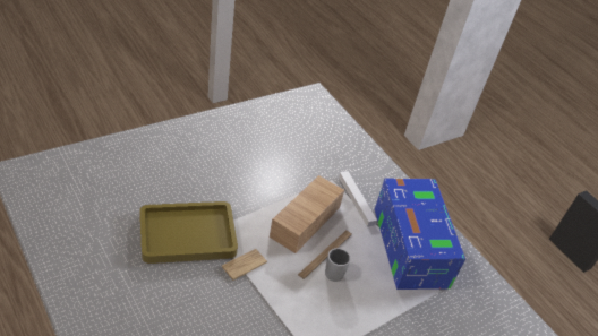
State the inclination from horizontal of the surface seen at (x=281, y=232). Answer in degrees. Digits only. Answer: 89
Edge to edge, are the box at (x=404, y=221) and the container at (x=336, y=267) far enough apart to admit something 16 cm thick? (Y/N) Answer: N
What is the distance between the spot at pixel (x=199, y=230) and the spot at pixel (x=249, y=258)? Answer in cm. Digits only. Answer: 10
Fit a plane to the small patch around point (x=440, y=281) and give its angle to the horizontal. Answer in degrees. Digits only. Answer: 90
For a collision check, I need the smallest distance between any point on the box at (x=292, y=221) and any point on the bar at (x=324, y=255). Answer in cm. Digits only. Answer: 3
